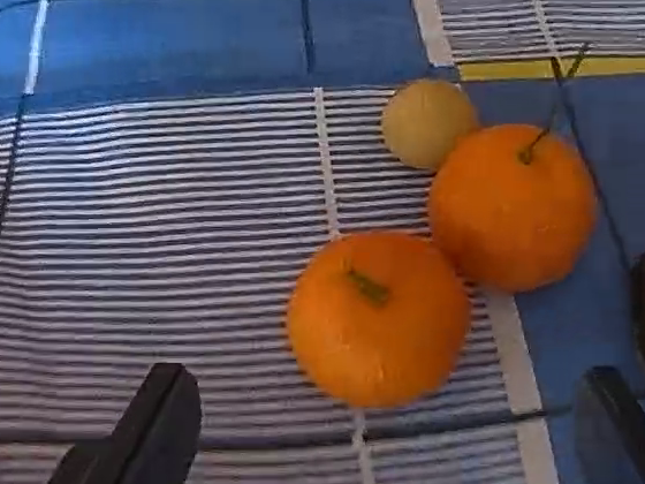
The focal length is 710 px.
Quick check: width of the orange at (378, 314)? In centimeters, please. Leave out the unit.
3.8
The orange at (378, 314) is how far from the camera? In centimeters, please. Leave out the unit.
14.0
